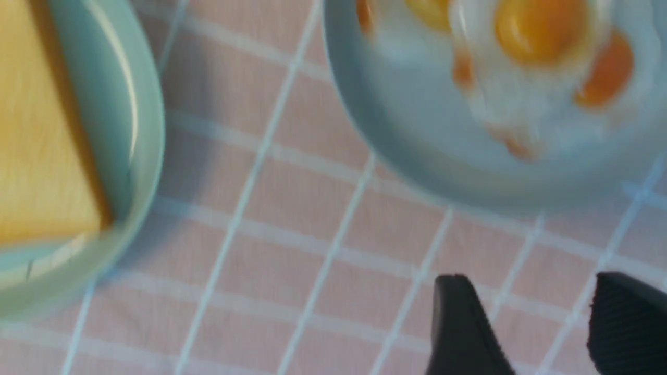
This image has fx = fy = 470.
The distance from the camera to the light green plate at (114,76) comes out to 7.2 in.
